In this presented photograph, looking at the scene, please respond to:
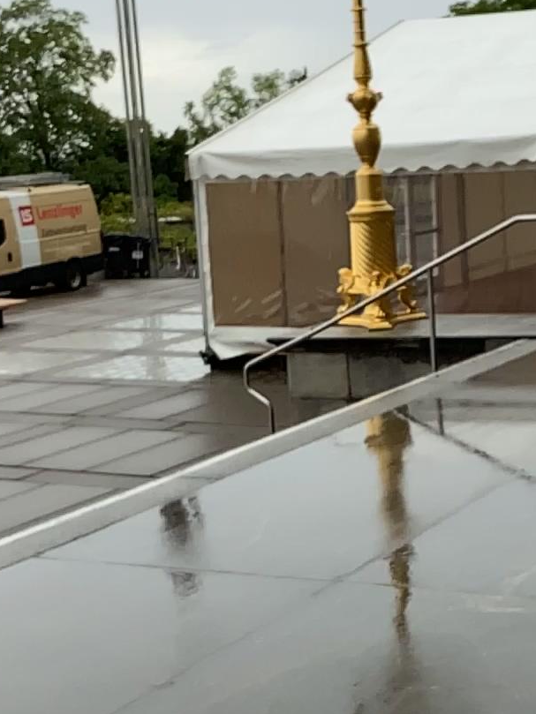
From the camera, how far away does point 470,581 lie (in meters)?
4.57

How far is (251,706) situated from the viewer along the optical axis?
375 cm

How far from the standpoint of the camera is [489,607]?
431 centimetres

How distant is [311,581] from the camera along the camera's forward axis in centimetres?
473
